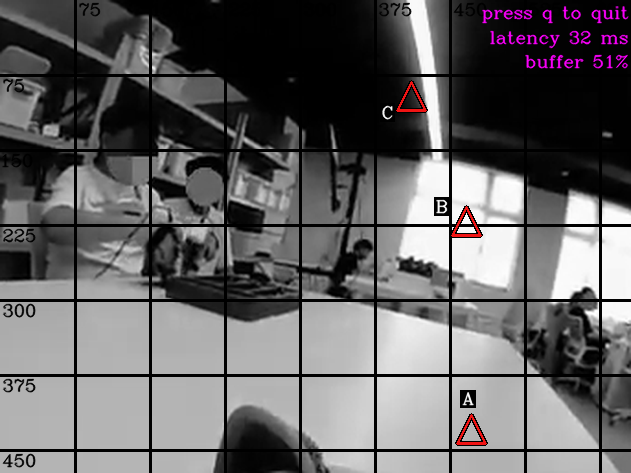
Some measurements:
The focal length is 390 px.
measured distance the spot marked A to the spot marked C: 4.20 meters
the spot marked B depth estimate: 5.45 meters
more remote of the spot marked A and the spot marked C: the spot marked C
